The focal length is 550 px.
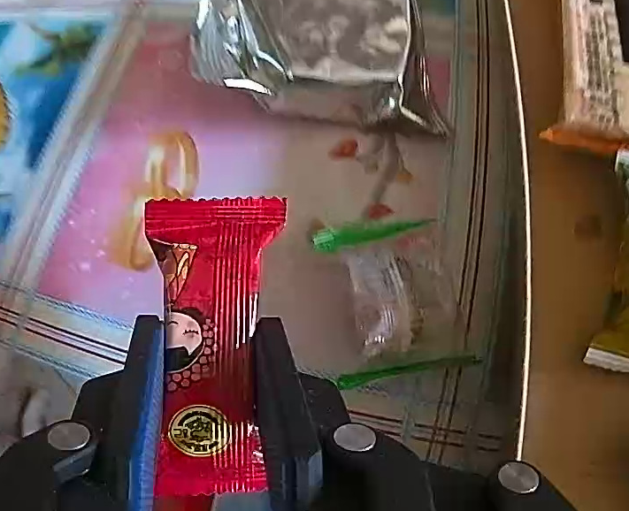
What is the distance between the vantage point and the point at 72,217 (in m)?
0.18

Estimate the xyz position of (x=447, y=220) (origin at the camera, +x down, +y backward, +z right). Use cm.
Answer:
(-1.1, -17.6, 4.4)

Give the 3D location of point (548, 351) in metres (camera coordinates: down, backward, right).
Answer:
(0.031, -0.156, 0.073)

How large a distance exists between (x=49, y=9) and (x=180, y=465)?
0.734 feet

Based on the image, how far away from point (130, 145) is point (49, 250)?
0.05 metres

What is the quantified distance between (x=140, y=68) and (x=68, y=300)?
0.325ft

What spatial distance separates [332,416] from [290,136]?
0.12m

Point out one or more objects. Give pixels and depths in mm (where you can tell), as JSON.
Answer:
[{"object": "silver pouch", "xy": [317, 40], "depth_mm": 174}, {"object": "clear packet", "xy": [396, 296]}, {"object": "tray", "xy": [547, 376], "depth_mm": 153}, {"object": "desk", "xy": [113, 128], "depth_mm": 194}]

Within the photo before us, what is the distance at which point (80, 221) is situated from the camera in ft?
0.59

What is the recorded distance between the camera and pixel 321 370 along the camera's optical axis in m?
0.16

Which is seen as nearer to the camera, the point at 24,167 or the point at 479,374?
the point at 479,374

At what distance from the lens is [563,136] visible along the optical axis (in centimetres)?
16.2

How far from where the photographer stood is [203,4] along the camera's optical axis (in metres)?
0.18

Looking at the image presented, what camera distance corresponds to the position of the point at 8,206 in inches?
7.26

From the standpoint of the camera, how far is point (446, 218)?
17.6 cm

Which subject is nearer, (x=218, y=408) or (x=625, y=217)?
(x=218, y=408)

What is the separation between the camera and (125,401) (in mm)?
88

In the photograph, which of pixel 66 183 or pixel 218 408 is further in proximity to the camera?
pixel 66 183
